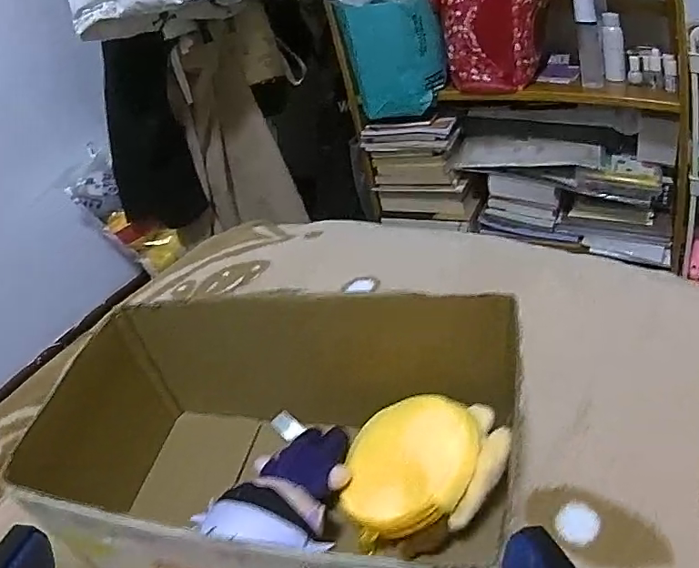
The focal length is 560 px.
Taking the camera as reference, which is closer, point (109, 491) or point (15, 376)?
point (109, 491)

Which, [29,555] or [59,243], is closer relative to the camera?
[29,555]

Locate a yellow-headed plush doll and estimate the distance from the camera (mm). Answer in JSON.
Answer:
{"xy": [418, 465], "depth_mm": 262}

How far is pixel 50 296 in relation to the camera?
124.0cm

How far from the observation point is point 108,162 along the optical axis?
1225 mm

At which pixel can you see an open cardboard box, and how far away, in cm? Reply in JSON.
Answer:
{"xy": [117, 396], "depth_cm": 33.3}

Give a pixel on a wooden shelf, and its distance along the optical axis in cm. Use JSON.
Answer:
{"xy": [576, 94], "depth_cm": 96.8}

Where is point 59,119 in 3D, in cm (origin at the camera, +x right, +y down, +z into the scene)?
(-67.5, -42.0, 118.3)

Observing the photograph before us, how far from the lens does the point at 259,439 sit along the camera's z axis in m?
0.366

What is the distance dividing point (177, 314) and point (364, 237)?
1.012ft

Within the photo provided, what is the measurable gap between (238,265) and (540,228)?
0.742 meters

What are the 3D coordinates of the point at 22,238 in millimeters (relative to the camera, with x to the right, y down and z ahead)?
(-755, -130, 1155)

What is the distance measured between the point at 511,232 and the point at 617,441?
89.6 centimetres

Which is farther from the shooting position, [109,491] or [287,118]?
[287,118]

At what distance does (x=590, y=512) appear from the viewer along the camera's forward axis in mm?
281

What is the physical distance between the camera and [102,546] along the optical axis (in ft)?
0.780

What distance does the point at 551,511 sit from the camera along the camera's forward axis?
0.947 feet

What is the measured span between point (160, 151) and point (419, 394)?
3.218 feet

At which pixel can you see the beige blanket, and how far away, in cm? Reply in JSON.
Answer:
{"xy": [689, 406], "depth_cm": 32.9}

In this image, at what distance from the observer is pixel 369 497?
0.893ft

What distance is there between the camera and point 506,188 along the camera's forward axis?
1.142m
